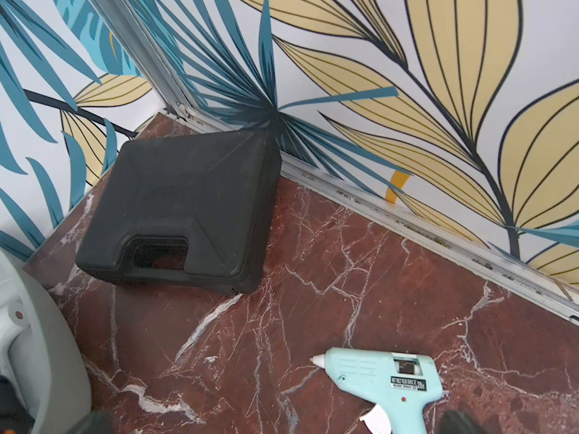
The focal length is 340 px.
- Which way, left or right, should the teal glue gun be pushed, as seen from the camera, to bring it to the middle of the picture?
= left
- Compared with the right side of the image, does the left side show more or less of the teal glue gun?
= less
